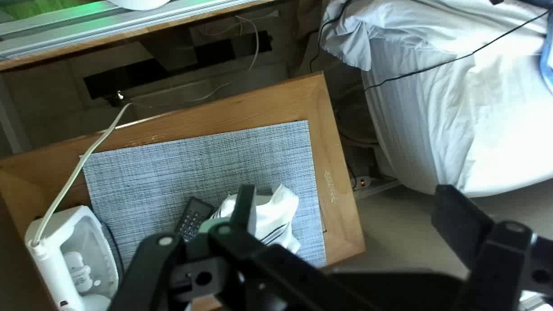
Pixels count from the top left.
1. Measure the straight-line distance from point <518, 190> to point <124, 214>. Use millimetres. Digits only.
975
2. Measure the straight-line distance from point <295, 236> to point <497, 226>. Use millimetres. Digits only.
625
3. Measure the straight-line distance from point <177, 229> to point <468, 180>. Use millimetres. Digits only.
684
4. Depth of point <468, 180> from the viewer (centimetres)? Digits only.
79.8
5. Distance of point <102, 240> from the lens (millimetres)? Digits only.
625
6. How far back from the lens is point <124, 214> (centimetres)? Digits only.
65.8
